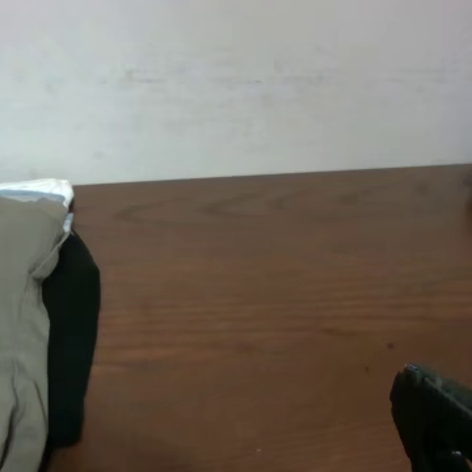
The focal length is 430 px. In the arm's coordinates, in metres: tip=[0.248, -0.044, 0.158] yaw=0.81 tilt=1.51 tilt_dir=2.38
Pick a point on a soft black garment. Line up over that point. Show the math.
Soft black garment: pixel (72, 283)
Spot straight below the gripper: below the picture
Offset right in the picture ≈ -0.099 m
Offset up in the picture ≈ 0.243 m
Picture right, in the arm's axes = (cos(yaw), sin(yaw)) = (cos(0.81), sin(0.81)) = (0.689, 0.724)
Picture up, in the arm's axes = (-sin(yaw), cos(yaw)) = (-0.724, 0.689)
Move = offset right * picture right + offset up * picture up = -0.099 * (0.689, 0.724) + 0.243 * (-0.724, 0.689) = (-0.244, 0.096) m
New position = tip + move = (0.248, -0.044) + (-0.244, 0.096) = (0.004, 0.052) m
Length of the move = sqrt((-0.244)^2 + 0.096^2) = 0.262 m
Lined up already (within 0.02 m)? 0.262 >= 0.02, so no
